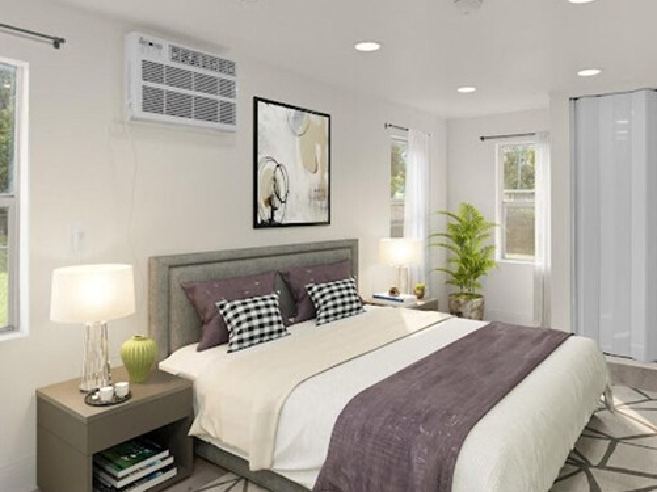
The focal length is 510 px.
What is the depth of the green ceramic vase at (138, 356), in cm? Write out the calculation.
Edges: (138, 335), (138, 383)
Physical span: about 23.3 cm
Span in the image = 383 - 335 = 48 px
Depth = focal length * physical span / span in the image = 510 * 23.3 / 48 = 247.6 cm
